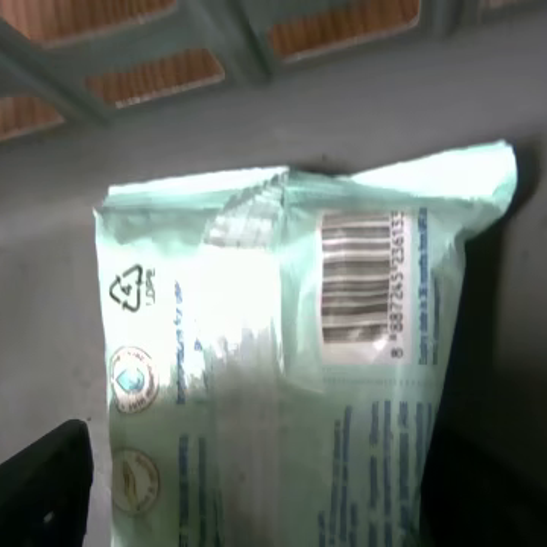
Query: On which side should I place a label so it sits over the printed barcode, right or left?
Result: Right
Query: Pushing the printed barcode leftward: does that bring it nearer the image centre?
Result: Yes
